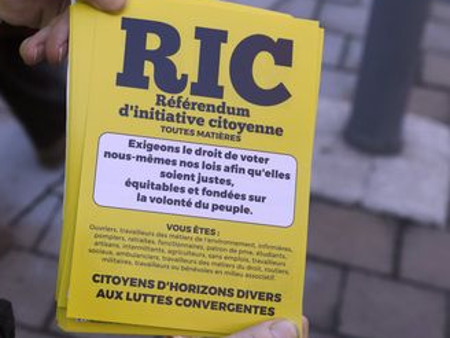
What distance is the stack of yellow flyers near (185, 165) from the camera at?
83.6 cm.
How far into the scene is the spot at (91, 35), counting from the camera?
84.0 cm.
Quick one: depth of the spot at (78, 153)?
82.9 cm.
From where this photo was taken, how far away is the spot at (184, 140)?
83.6 cm.
